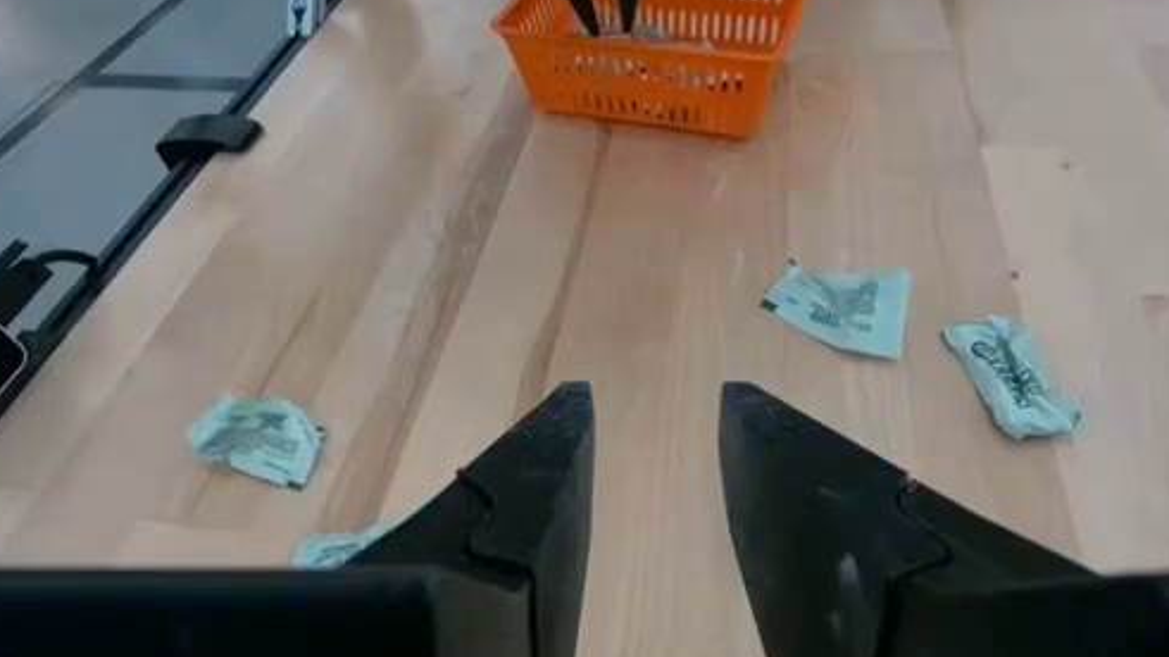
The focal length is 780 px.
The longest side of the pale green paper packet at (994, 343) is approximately 52 millimeters.
